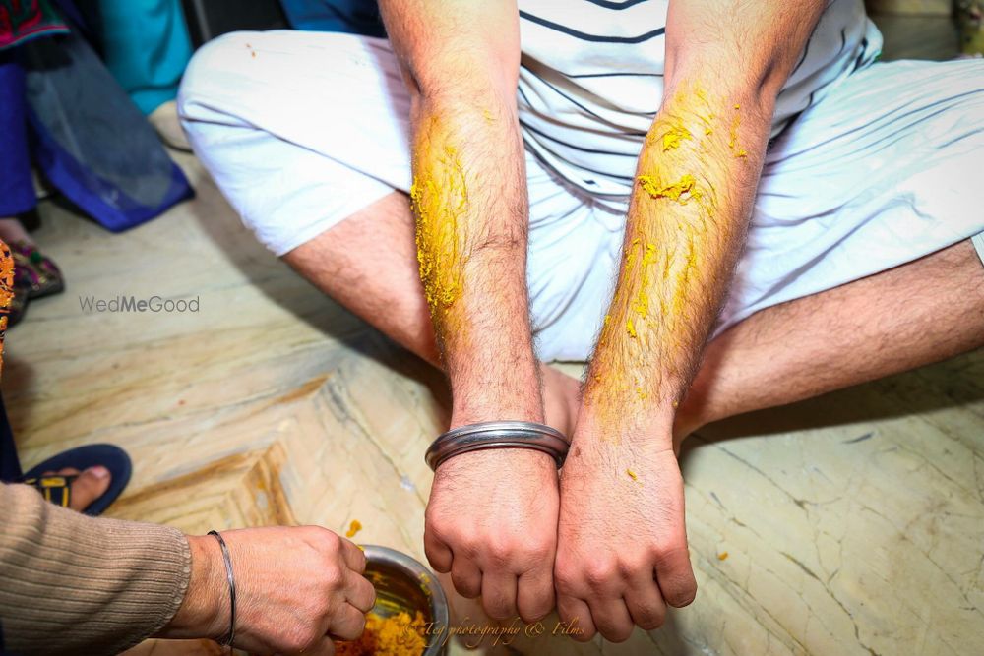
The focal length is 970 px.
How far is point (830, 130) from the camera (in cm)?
73.9
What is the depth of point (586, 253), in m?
0.801
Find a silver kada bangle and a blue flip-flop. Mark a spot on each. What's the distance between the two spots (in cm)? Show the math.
Silver kada bangle: at (498, 440), depth ≈ 57.9 cm
Blue flip-flop: at (83, 463), depth ≈ 82.7 cm
Difference across the image ≈ 35.4 cm
Depth difference = 82.7 − 57.9 = 24.8 cm
Total distance = √(difference across the image² + depth difference²) = √(35.4² + 24.8²) = 43.2 cm
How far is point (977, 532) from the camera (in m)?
0.722
